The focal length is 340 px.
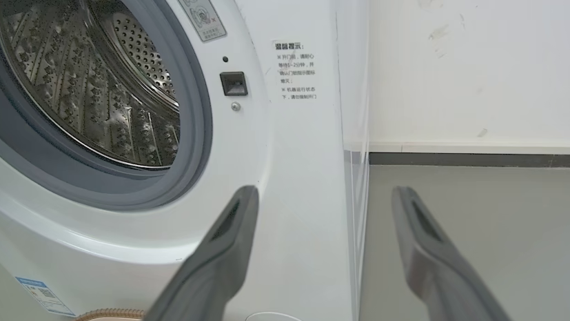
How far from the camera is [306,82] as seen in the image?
28.1cm

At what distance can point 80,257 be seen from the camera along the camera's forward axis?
52.6cm

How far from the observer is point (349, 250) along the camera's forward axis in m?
0.397

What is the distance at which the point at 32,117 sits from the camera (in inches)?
20.10

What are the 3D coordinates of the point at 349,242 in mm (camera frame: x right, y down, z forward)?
(74, 94, 383)

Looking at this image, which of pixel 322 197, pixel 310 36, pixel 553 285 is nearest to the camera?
pixel 310 36

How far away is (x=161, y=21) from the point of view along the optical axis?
0.998ft

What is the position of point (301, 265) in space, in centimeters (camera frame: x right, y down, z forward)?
(2.0, 13.0, 41.6)

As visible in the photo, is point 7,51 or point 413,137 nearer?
point 7,51

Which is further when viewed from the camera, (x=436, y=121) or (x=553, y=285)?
(x=436, y=121)

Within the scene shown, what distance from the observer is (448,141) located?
904 mm

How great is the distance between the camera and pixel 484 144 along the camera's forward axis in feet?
2.861

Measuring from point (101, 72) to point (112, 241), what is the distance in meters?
0.418

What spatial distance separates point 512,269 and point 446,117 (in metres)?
0.414

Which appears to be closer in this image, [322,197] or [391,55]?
[322,197]

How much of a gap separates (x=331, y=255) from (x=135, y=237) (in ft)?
0.926

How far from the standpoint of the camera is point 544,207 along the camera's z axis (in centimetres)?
74.6

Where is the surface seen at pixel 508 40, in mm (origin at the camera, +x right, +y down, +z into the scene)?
(508, -276, 732)

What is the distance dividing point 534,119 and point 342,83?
2.560ft

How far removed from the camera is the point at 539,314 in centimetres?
54.2

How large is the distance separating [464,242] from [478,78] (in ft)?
1.315

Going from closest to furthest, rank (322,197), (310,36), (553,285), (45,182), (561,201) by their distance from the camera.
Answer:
(310,36) → (322,197) → (45,182) → (553,285) → (561,201)

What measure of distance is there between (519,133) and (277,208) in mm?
788
